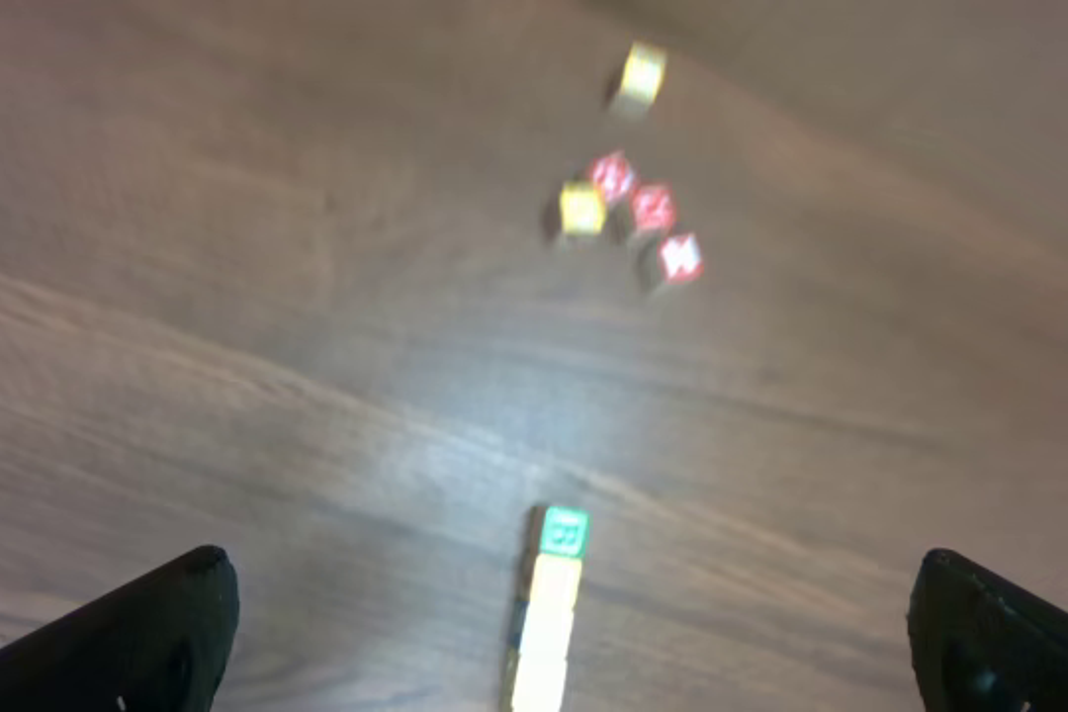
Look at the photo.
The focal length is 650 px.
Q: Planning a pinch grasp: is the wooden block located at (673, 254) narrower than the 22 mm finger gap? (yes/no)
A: no
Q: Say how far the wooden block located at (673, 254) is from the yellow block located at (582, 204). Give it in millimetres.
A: around 77 mm
